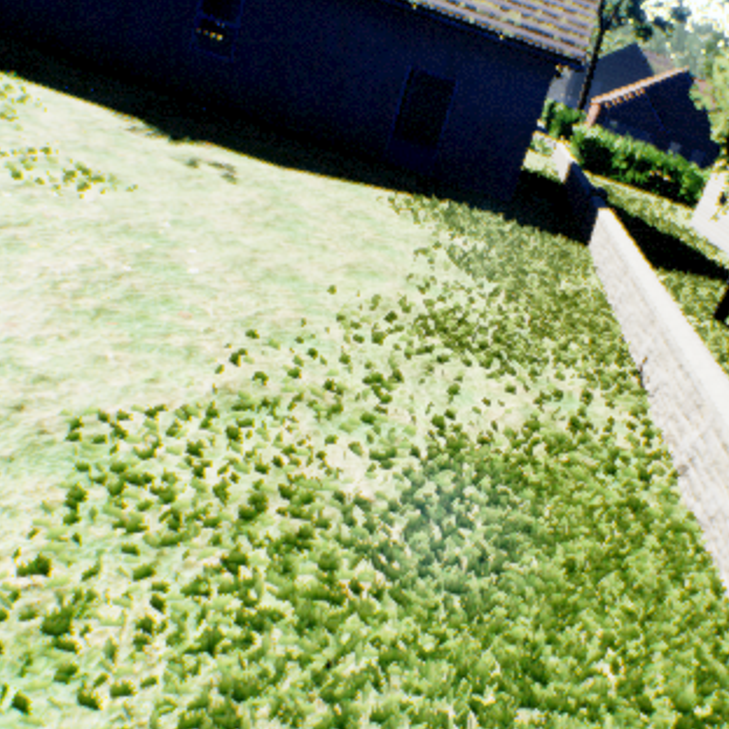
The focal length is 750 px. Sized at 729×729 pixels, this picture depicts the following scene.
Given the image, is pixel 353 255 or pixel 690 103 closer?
pixel 353 255

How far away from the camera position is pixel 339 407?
5.60 m

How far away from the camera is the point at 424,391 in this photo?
6.36 metres

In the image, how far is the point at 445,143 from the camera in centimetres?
1738

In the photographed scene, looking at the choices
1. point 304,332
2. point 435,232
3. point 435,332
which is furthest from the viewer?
point 435,232

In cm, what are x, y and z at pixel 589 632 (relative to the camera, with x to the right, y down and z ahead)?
(123, 144, 389)

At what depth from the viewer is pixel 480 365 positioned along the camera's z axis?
286 inches

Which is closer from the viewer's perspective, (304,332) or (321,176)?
(304,332)

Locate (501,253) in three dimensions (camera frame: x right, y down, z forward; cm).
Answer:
(228, -181, 1196)

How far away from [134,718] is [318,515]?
162 centimetres

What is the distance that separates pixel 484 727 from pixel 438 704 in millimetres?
228

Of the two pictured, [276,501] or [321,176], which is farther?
[321,176]

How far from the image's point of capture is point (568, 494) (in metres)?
5.21

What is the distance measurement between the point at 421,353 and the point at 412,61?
11947mm

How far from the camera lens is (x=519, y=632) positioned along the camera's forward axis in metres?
3.77

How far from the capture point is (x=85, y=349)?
552 cm

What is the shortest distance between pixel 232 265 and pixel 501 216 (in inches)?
326

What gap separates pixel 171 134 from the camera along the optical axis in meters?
13.4

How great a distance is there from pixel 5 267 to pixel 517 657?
5.08 metres

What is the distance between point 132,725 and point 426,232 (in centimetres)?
999

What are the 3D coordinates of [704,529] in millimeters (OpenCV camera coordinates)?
(2511, 1209, 5197)

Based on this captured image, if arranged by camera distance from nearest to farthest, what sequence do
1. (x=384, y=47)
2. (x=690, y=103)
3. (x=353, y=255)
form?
(x=353, y=255) → (x=384, y=47) → (x=690, y=103)

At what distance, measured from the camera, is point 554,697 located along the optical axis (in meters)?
3.44
